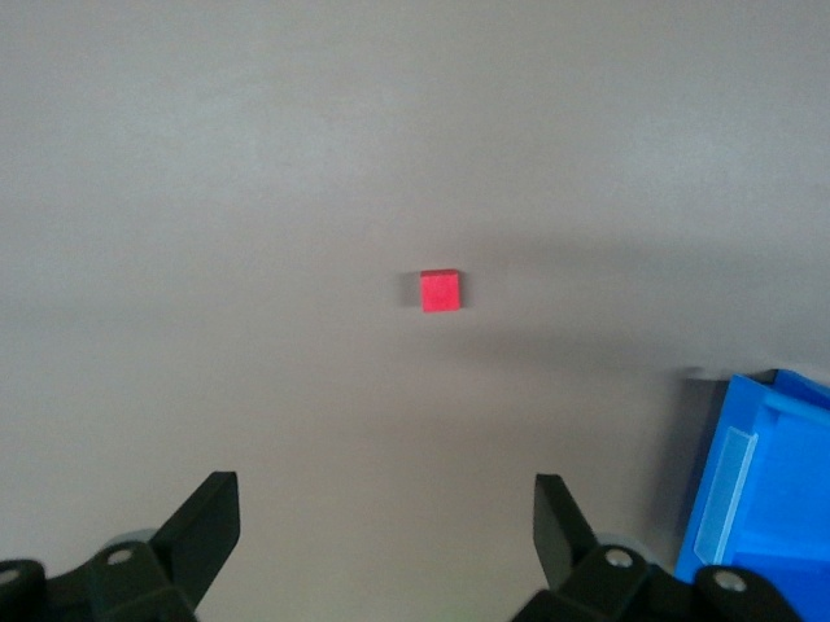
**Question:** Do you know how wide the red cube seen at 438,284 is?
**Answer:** 34 mm

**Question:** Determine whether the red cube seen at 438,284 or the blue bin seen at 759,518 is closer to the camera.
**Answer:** the red cube

